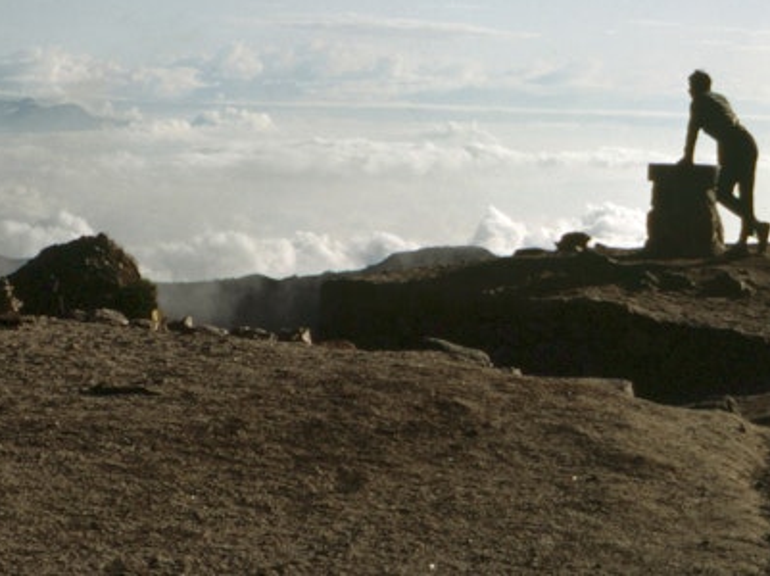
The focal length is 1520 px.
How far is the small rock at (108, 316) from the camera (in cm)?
1296.9
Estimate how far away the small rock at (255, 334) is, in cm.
1314.1
